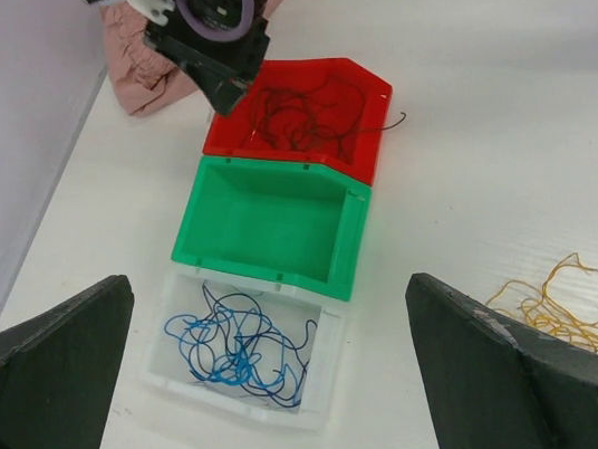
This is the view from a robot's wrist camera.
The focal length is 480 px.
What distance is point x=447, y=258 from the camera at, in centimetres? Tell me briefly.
Along the camera's viewing axis, point x=447, y=258 is 48.5 centimetres out.
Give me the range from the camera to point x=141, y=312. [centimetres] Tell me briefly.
Measured from the camera, point x=141, y=312 is 57.5 centimetres away.
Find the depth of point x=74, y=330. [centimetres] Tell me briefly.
The estimated depth of point x=74, y=330 from the camera is 10.3 centimetres.
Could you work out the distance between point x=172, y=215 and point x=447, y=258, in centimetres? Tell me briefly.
The Euclidean distance from point x=172, y=215 to point x=447, y=258 measures 33.3 centimetres.
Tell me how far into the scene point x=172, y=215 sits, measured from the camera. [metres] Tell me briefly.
The range from the camera to point x=172, y=215 is 0.604 metres.
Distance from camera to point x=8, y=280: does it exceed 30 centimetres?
Yes
